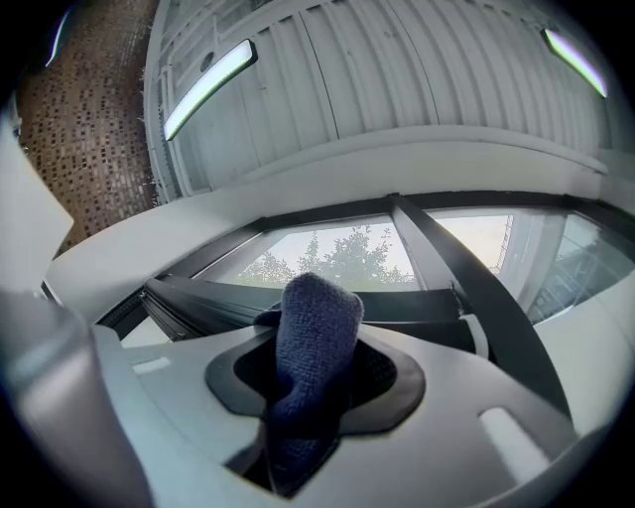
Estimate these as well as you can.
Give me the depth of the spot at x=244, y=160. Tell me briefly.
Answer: From where the picture was taken, the spot at x=244, y=160 is about 47.9 inches away.
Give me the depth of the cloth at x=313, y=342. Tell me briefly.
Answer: From where the picture was taken, the cloth at x=313, y=342 is about 2.8 inches away.
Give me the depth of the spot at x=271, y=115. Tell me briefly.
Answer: From where the picture was taken, the spot at x=271, y=115 is about 37.9 inches away.
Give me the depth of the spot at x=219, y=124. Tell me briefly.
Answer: From where the picture was taken, the spot at x=219, y=124 is about 42.7 inches away.
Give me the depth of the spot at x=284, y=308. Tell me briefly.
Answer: From where the picture was taken, the spot at x=284, y=308 is about 3.1 inches away.
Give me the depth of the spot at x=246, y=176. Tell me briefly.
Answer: From where the picture was taken, the spot at x=246, y=176 is about 42.2 inches away.
